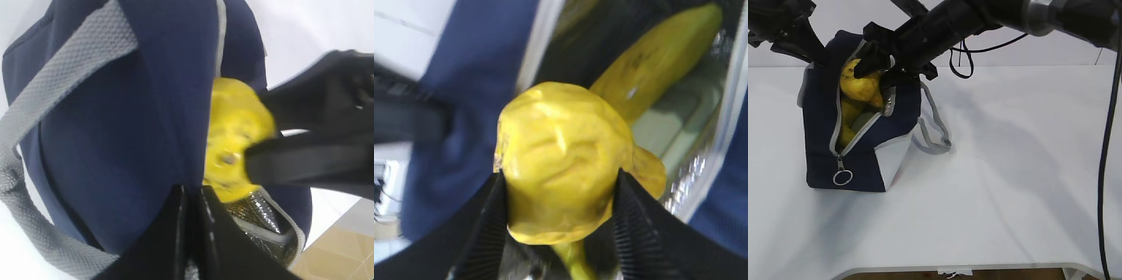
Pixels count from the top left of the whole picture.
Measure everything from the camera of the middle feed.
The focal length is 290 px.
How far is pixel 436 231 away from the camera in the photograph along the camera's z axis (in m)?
0.08

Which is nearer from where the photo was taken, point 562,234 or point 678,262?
point 678,262

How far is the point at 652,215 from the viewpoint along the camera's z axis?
0.08 m

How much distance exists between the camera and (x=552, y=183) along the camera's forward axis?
10.4 cm

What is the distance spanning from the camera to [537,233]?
0.11 m

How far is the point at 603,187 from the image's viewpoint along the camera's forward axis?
0.360 ft

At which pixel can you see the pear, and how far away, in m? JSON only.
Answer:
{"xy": [561, 169], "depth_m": 0.104}

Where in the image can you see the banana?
(654, 58)

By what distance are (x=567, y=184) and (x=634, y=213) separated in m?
0.03

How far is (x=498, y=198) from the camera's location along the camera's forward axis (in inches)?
3.75

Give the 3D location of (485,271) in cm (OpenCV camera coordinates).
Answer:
(-2.2, 4.0, 8.1)

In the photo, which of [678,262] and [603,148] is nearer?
[678,262]

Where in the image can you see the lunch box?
(672, 131)

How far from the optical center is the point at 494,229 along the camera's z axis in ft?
0.30

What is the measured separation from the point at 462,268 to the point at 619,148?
0.07m

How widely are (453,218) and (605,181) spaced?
0.181ft

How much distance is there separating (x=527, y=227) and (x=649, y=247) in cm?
5.3

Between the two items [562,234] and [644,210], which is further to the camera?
[562,234]

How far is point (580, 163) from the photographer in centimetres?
10.6

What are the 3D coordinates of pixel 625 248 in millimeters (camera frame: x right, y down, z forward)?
(21, 40, 97)
